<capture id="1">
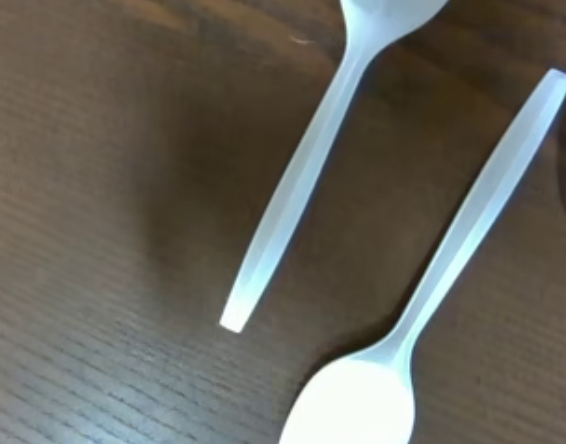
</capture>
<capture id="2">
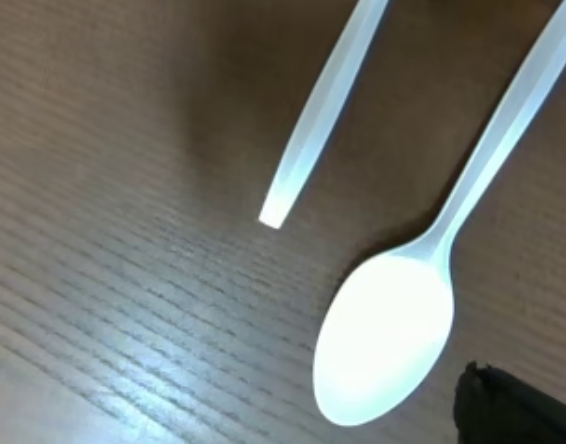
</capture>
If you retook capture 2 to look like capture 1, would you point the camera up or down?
up
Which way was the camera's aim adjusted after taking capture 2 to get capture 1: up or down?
up
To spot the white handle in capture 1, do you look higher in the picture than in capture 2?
no
